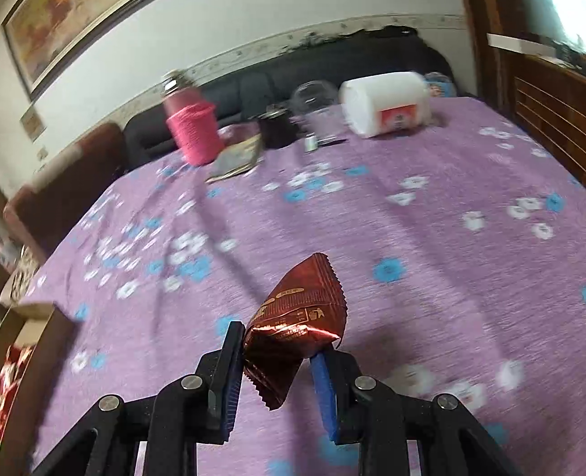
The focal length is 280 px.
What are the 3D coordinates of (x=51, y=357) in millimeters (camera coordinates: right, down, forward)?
(-265, 127, 196)

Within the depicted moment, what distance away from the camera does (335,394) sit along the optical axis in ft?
0.237

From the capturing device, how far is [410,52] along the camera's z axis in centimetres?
102.5

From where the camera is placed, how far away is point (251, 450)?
0.120 meters

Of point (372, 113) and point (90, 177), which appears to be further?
point (90, 177)

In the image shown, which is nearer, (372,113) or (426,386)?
(426,386)

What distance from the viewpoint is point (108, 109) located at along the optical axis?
57.67 inches

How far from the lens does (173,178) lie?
0.464 meters

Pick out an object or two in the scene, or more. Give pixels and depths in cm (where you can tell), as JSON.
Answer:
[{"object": "flat packet", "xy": [236, 163], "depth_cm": 40.5}, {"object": "dark red snack packet", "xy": [297, 321], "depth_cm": 9.3}, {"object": "clear container", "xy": [315, 95]}, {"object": "pink flask", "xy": [191, 127], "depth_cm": 42.6}]

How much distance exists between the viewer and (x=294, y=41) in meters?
1.225

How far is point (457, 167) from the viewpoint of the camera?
0.256 metres

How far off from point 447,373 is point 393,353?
36mm

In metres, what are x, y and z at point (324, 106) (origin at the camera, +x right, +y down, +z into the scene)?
(0.051, -0.202, 0.391)

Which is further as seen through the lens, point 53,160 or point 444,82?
point 53,160

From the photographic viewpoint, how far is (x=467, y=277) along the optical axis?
0.540 ft

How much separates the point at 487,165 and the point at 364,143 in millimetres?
166

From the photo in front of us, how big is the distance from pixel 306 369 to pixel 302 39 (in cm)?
156.3

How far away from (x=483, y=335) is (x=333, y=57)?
1.348 metres
